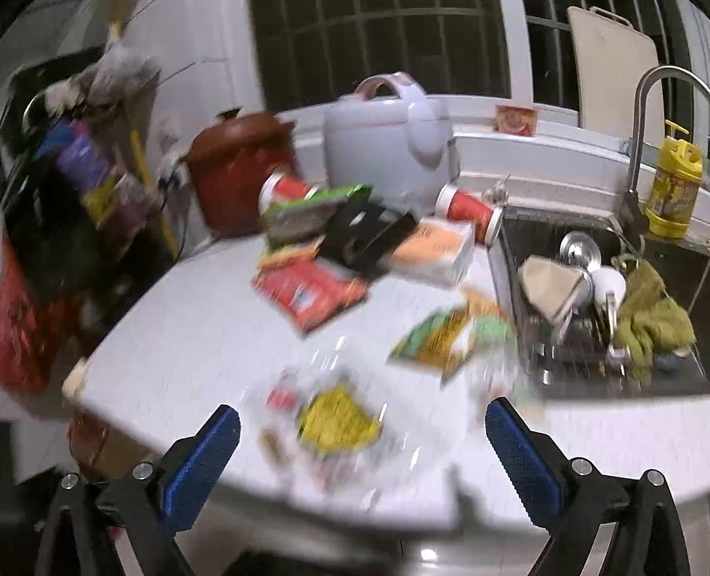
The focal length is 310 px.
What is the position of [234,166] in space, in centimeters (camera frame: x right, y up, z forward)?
(-19.0, 19.7, 43.4)

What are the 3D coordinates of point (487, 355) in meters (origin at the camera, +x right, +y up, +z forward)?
(0.109, -0.054, 0.231)

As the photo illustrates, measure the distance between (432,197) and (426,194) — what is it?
0.012 m

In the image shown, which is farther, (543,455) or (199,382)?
(199,382)

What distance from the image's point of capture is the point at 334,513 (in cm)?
14.6

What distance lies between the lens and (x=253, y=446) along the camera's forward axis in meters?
0.191

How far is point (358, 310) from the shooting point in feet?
0.994

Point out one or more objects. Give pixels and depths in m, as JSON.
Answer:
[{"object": "yellow packet", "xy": [338, 417], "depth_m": 0.202}, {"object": "white table", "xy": [201, 352], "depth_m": 0.285}]

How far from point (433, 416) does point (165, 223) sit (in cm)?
88.4

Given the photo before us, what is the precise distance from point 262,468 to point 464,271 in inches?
10.95

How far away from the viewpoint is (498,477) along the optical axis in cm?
14.7

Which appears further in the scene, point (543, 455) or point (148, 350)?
point (148, 350)

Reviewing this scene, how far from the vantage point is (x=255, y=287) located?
371 mm

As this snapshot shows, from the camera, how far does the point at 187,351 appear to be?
0.289 m

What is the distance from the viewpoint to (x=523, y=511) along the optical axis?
0.124 m

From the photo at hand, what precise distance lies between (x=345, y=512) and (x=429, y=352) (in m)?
0.130

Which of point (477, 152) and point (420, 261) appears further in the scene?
point (477, 152)

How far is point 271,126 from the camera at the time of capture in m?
0.443
